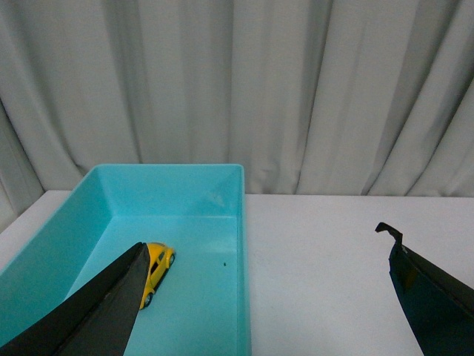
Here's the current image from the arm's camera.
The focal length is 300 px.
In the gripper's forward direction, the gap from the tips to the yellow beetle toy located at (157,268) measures 184 mm.
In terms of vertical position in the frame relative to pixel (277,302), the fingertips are further up.
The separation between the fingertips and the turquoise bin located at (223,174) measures 352 mm.
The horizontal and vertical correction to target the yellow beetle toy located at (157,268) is 106 mm to the left and 203 mm down.
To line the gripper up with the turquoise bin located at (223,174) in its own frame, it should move 29 mm to the left and 146 mm down.
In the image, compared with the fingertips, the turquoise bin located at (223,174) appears higher.
